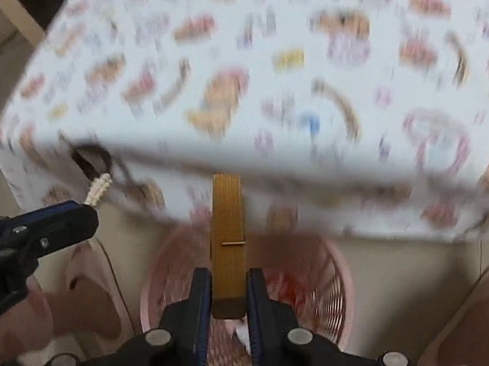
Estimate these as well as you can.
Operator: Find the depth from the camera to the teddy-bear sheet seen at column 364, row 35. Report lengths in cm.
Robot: 15.1 cm
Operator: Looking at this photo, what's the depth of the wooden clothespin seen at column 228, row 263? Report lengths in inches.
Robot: 4.8 in
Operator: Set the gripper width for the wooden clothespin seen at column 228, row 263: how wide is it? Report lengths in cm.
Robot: 1.4 cm
